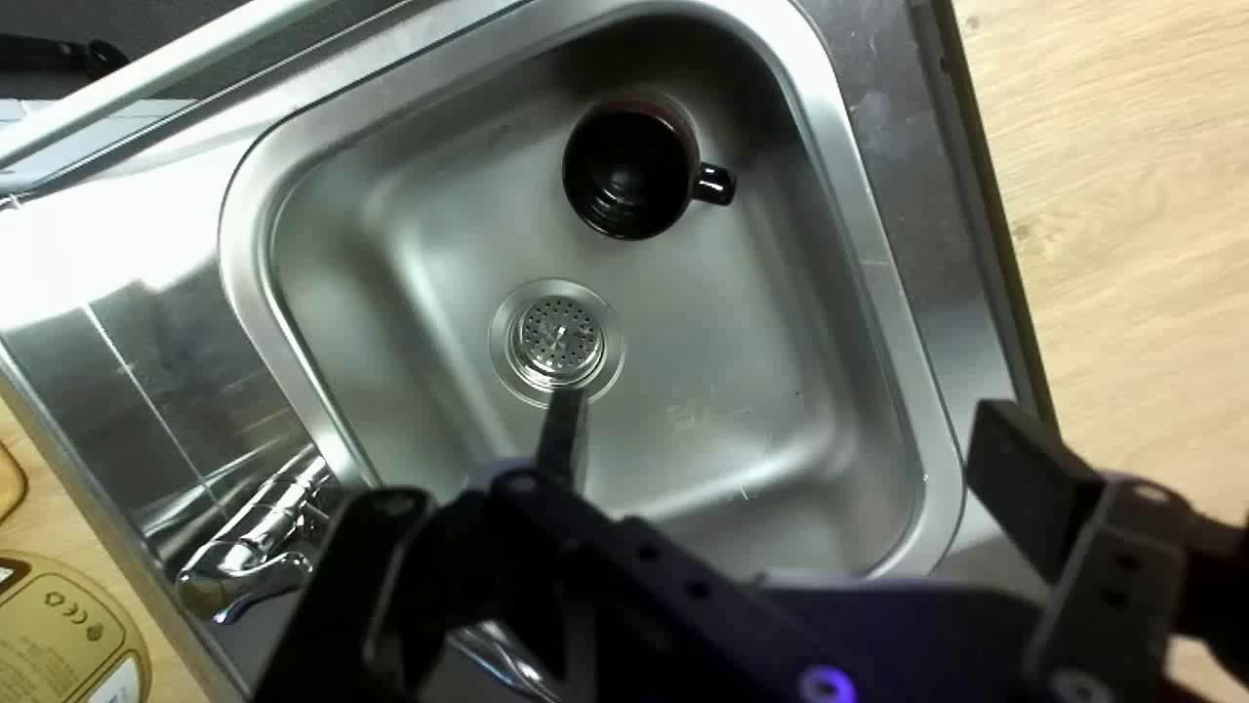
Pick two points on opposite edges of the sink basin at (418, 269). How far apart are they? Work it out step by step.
Actual size ≈ 41.1 cm
Edge pixels: (305, 424), (884, 234)
Apparent size = sqrt((884 - 305)^2 + (424 - 234)^2) = 609 px
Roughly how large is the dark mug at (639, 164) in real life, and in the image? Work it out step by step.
Actual size ≈ 9.2 cm
Edge pixels: (567, 195), (696, 141)
Apparent size = sqrt((696 - 567)^2 + (195 - 141)^2) = 140 px
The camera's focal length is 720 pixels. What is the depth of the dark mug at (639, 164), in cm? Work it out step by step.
Depth = focal length * actual size / apparent size = 720 * 9.2 / 140 = 47.3 cm
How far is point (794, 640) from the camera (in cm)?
7.4
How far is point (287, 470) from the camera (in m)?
0.546
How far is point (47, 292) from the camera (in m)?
0.513
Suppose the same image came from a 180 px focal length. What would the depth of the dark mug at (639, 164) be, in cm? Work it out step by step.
Depth = focal length * actual size / apparent size = 180 * 9.2 / 140 = 11.8 cm
